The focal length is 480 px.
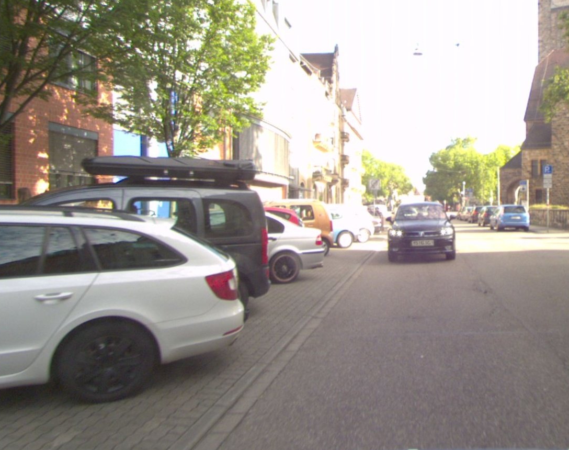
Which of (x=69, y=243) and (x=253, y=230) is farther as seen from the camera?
(x=253, y=230)

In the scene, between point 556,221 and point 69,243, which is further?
point 556,221

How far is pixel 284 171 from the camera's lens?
39.3 m

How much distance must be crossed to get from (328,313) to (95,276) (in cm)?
412

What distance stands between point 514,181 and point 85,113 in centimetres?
6024

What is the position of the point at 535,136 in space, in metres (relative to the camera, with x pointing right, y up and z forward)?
(24.65, 8.77, 42.11)

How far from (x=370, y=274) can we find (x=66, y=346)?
26.7ft

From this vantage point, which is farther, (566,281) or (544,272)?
(544,272)

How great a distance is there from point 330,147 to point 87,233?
53407 millimetres

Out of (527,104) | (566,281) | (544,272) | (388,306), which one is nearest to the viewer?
(388,306)

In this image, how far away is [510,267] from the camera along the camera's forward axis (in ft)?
35.8

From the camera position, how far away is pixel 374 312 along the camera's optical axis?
7405 mm

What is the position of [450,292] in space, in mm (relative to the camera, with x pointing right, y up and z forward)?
(3066, -1255, 8340)

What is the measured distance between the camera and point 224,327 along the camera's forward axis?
4435 millimetres

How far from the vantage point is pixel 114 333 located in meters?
4.12

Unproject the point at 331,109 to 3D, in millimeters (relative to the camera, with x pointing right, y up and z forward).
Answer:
(6761, 15226, 63183)

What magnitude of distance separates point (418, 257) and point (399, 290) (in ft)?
18.2

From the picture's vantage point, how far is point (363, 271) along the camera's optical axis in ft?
38.5

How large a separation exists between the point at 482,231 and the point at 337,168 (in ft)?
129

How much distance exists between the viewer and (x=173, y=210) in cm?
643

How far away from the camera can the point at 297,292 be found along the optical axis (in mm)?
9214

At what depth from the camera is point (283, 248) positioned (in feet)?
30.8

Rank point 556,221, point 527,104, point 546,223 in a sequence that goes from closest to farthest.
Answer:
point 556,221, point 546,223, point 527,104
